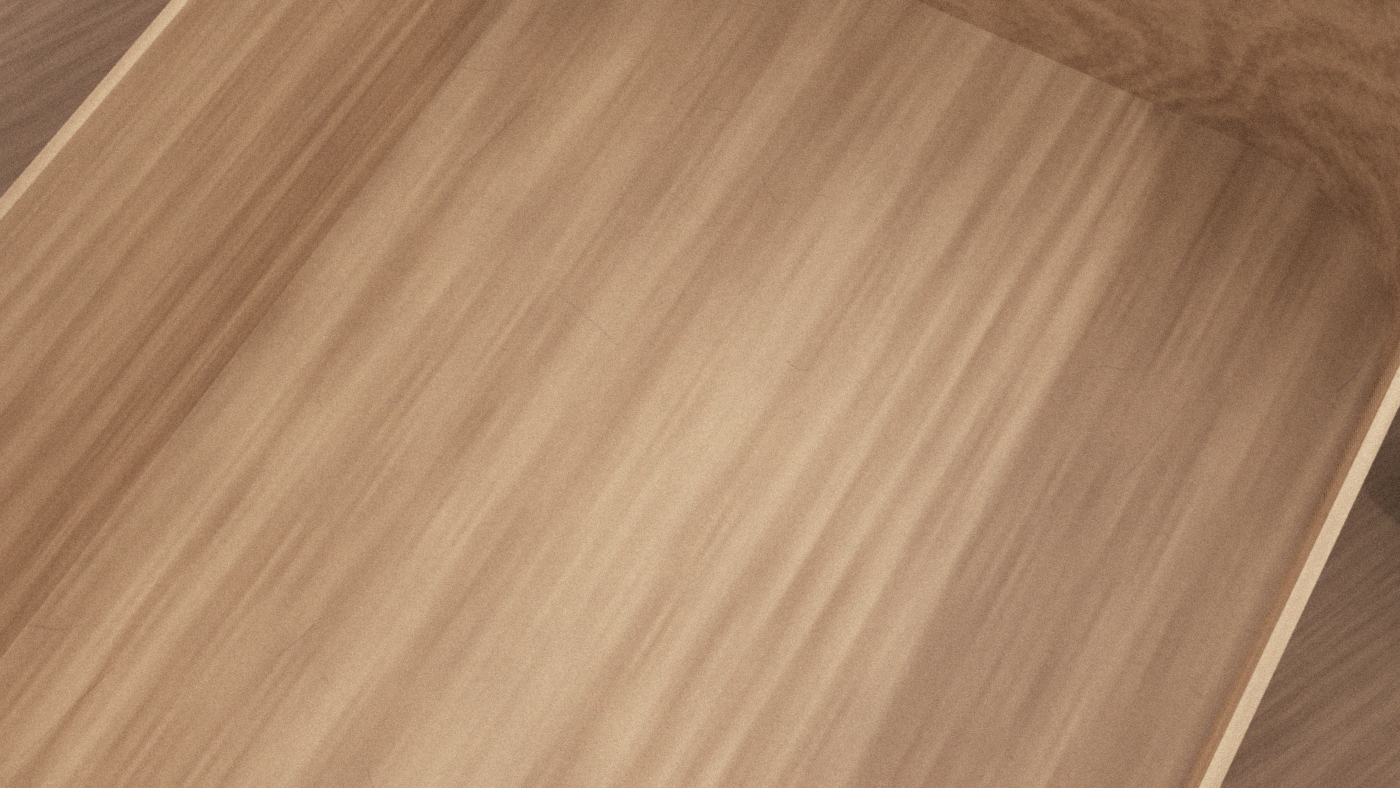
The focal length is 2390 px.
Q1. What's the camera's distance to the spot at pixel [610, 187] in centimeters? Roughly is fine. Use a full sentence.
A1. Seen from the camera, the spot at pixel [610, 187] lies at a depth of 42 centimetres.

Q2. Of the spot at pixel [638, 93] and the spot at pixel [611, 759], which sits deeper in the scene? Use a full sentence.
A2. Depth comparison of the spot at pixel [638, 93] and the spot at pixel [611, 759]: the farther is the spot at pixel [638, 93].

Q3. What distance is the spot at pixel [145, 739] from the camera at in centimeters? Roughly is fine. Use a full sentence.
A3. The spot at pixel [145, 739] is at a depth of 37 centimetres.

